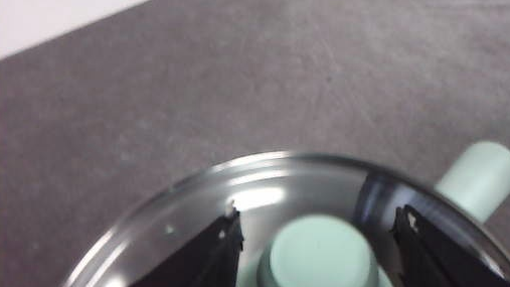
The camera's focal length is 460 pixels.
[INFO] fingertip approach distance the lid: 2.6 inches.
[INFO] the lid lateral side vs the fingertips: Left.
